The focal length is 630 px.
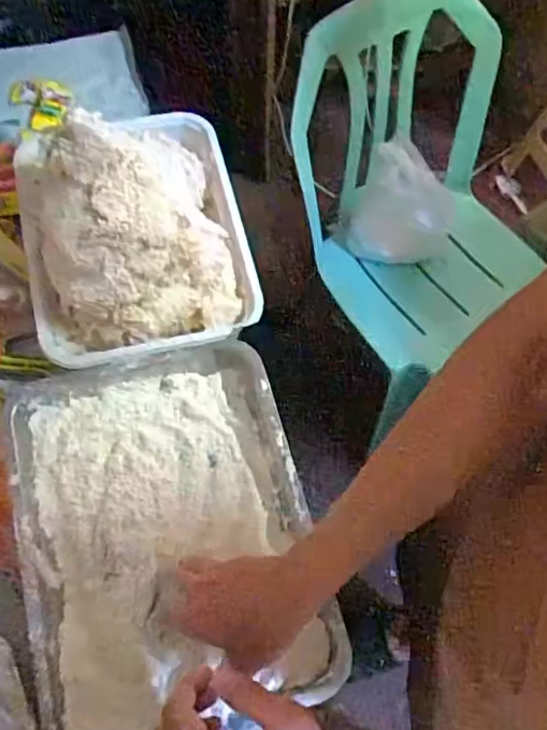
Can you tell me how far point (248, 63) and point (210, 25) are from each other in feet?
0.491

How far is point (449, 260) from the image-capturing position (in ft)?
3.741

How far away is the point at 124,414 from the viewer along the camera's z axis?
64.9 centimetres

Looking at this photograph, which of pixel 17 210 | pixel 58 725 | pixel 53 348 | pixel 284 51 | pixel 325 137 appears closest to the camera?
pixel 58 725

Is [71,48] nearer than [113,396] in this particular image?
No

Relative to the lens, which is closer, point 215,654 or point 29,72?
point 215,654

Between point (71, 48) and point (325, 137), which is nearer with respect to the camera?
point (71, 48)

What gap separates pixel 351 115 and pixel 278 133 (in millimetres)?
670

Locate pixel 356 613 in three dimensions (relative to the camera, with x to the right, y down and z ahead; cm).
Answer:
(7.1, 21.3, 53.7)

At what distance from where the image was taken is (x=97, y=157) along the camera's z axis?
559 mm

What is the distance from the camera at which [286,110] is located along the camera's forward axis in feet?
5.458

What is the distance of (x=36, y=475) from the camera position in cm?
60.3

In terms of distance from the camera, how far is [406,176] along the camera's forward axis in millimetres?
1020

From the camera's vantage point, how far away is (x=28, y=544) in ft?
1.846

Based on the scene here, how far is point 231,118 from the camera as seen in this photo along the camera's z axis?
1.664m

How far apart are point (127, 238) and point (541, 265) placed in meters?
0.847

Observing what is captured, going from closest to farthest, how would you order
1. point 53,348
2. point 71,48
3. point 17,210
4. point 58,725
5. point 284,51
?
point 58,725 < point 53,348 < point 17,210 < point 71,48 < point 284,51

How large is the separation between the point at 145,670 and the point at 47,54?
799 millimetres

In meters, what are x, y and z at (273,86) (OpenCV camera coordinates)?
(0.000, -0.685, 1.555)

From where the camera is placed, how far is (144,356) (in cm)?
63.6

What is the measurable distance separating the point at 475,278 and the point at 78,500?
32.68 inches

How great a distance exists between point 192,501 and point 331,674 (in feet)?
0.666

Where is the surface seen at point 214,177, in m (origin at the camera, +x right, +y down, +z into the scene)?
(-0.069, -0.219, 0.737)
